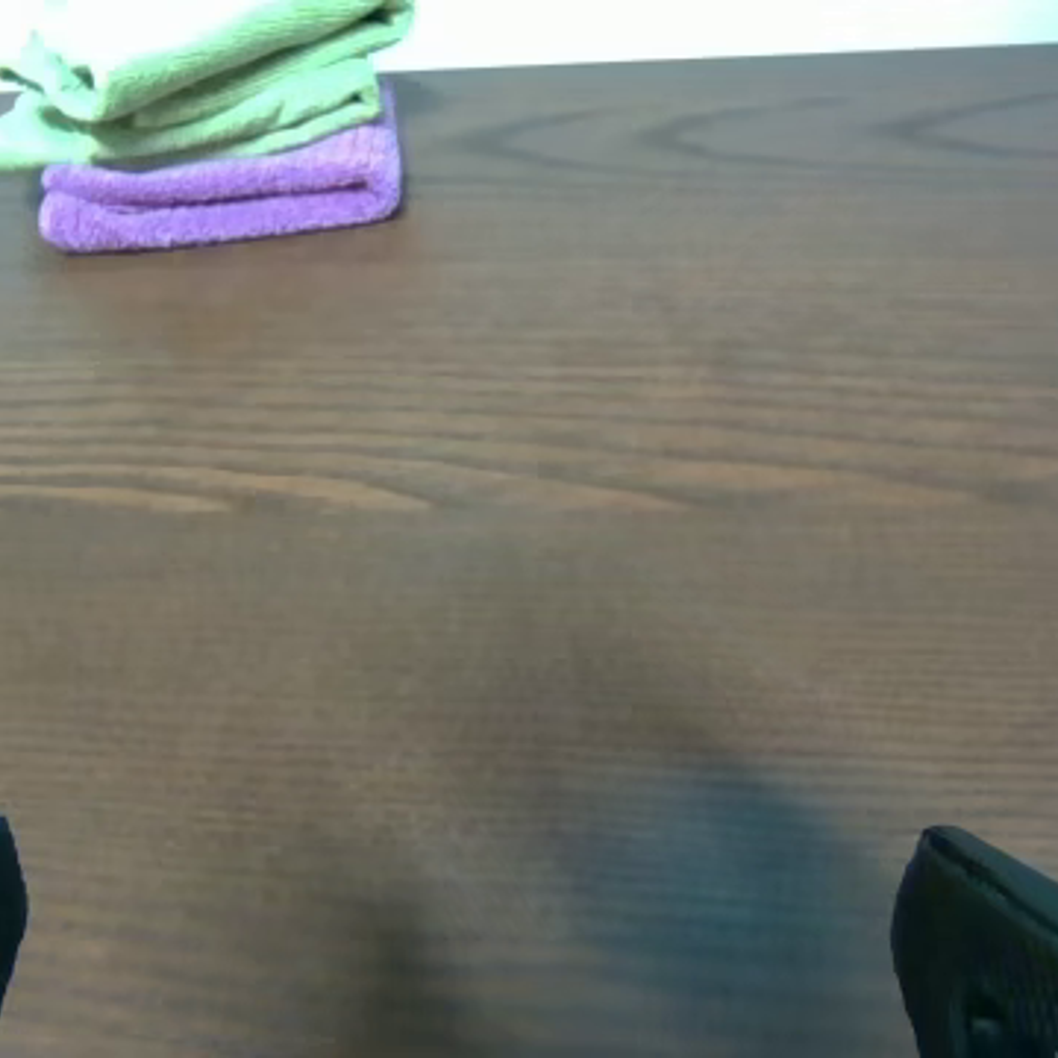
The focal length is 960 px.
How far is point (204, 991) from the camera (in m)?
0.193
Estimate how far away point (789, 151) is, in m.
0.437
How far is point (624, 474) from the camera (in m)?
0.291
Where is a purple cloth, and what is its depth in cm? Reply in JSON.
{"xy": [330, 186], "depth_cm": 40.5}
